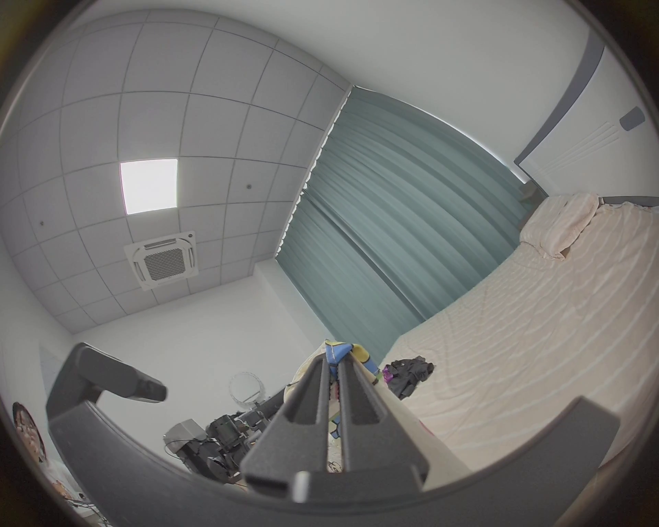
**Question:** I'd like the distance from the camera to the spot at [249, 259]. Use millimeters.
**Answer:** 3180

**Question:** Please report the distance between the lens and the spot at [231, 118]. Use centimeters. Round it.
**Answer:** 129

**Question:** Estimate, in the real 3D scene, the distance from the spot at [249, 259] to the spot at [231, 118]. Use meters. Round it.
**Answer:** 2.38

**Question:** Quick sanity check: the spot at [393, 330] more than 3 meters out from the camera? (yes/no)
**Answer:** No

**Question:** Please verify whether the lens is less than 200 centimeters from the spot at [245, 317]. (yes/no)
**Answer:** No

